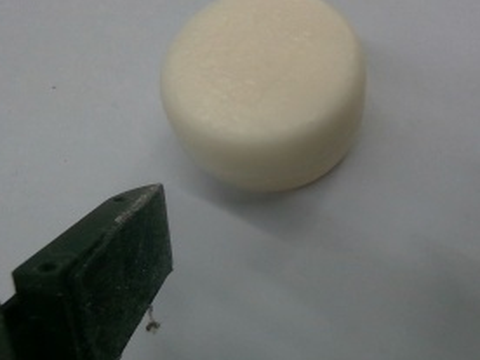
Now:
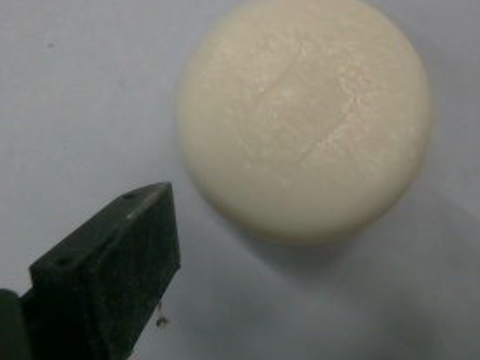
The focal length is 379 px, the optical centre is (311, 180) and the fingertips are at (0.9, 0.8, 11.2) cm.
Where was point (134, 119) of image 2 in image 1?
[127, 129]
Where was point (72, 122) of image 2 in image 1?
[71, 140]
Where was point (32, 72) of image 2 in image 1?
[37, 108]
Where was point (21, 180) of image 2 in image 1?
[24, 193]
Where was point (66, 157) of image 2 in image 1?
[66, 169]
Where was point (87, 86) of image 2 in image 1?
[85, 111]
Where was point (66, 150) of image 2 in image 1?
[66, 163]
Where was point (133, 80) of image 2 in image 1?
[124, 101]
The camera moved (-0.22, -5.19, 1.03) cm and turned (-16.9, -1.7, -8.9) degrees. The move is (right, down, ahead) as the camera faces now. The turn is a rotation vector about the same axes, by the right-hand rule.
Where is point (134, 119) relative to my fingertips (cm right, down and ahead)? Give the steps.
In image 1: (127, 129)
Lens distortion: small
With the camera's turn undone = (127, 129) rotated by (16.9, 1.7, 8.9) degrees = (143, -22)
Parallax in y = -22 - 119 = -141 px
Pixels from centre = -22 - 180 = -202 px
Depth = (focal length · move down - pixels from centre · move ahead) / parallax = (379 · (-5.19) - (-202) · 1.03) / (-141) = (-1967.01 - (-208.06)) / (-141) = -1758.95 / (-141) = 12.5 cm
Right of the camera = (x - centre x) · depth / focal length = (134 - 311) · 12.5 / 379 = -5.8 cm
Down from the camera = (y - centre y) · depth / focal length = (119 - 180) · 12.5 / 379 = -2.0 cm
Offset = (right, down, depth) - fingertips = (-5.8, -2.0, 12.5) - (0.9, 0.8, 11.2) = (-6.7, -2.8, 1.3) cm
Between the fingers? no
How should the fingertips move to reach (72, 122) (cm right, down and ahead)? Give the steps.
In image 1: (71, 140)
Lens distortion: small
With the camera's turn undone = (71, 140) rotated by (16.9, 1.7, 8.9) degrees = (84, -18)
Parallax in y = -18 - 122 = -140 px
Pixels from centre = -18 - 180 = -198 px
Depth = (focal length · move down - pixels from centre · move ahead) / parallax = (379 · (-5.19) - (-198) · 1.03) / (-140) = (-1967.01 - (-203.94)) / (-140) = -1763.07 / (-140) = 12.6 cm
Right of the camera = (x - centre x) · depth / focal length = (72 - 311) · 12.6 / 379 = -7.9 cm
Down from the camera = (y - centre y) · depth / focal length = (122 - 180) · 12.6 / 379 = -1.9 cm
Offset = (right, down, depth) - fingertips = (-7.9, -1.9, 12.6) - (0.9, 0.8, 11.2) = (-8.8, -2.7, 1.4) cm
Between the fingers? no
